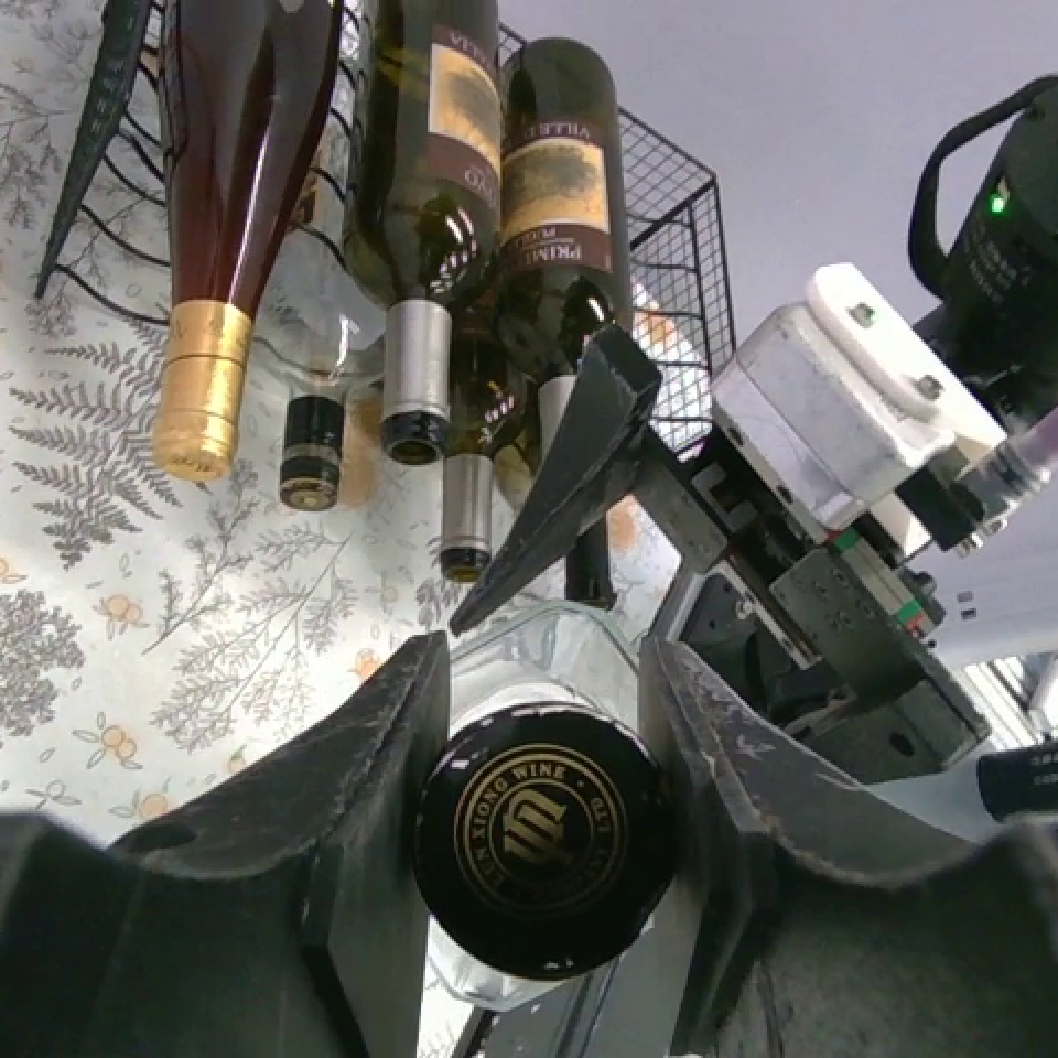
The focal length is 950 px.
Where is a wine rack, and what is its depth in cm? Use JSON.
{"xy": [102, 263], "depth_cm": 49.3}
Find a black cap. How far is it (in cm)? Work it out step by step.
Location: (543, 847)
Edge pixels: (476, 958), (612, 720)
Size in pixels = √((612 - 476)² + (958 - 720)²) = 274 px
Physical size ≈ 2.9 cm
Depth = focal length · physical size / size in pixels = 950 · 2.9 / 274 = 10.1 cm
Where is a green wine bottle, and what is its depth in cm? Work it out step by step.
Location: (426, 197)
Edge pixels: (350, 218), (496, 238)
Size in pixels = √((496 - 350)² + (238 - 218)²) = 147 px
Physical size ≈ 6.7 cm
Depth = focal length · physical size / size in pixels = 950 · 6.7 / 147 = 43.3 cm
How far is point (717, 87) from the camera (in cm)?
72.5
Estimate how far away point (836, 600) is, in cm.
24.5
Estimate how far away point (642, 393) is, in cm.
24.8
